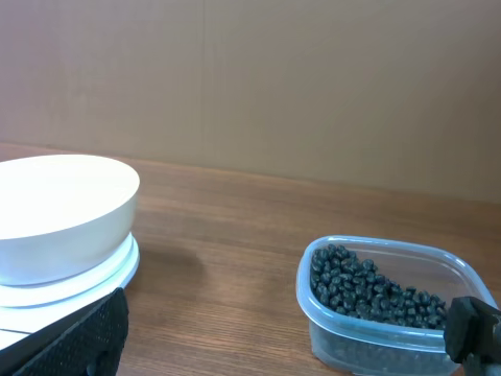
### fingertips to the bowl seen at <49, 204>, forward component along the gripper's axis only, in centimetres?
about 25.6 cm

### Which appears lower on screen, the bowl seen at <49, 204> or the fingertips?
the fingertips

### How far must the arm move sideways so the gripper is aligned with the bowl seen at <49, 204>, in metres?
left: 0.271 m

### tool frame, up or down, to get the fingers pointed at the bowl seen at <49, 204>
down

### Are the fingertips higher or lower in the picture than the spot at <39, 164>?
lower

